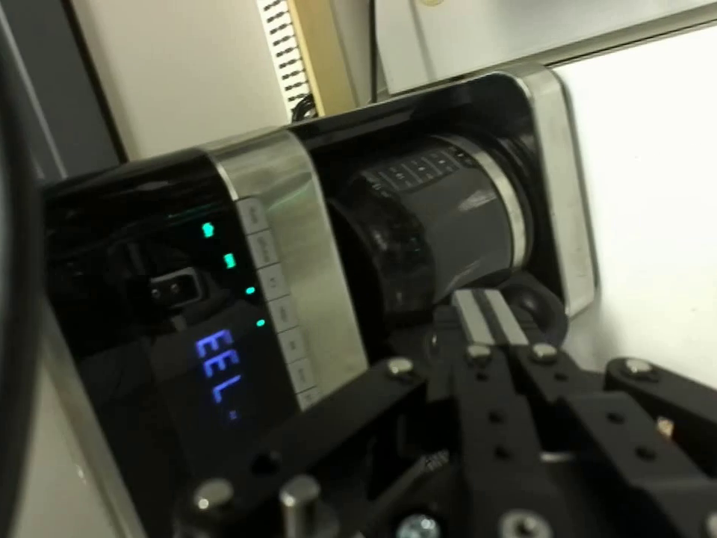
How big is the depth gap between point (140, 40) and the lit blue display at (220, 368)? Use a full sentence.
Measured from the camera, point (140, 40) sits behind the lit blue display at (220, 368) by 349 mm.

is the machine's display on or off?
on, it's lit up

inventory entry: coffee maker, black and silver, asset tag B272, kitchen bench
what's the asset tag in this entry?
the asset tag is B272.

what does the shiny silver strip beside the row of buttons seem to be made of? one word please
metal

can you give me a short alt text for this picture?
a robot gripper reaches toward the carafe of a black and silver coffee maker on a white surface.

Straight-line distance, point (390, 364) to point (689, 60)? Use a full sentence.
A string stretched from point (390, 364) to point (689, 60) would measure 328 mm.

Estimate the true distance between the lit blue display at (220, 368) and point (111, 468). Use a full sentence.
The distance of the lit blue display at (220, 368) from point (111, 468) is about 61 mm.

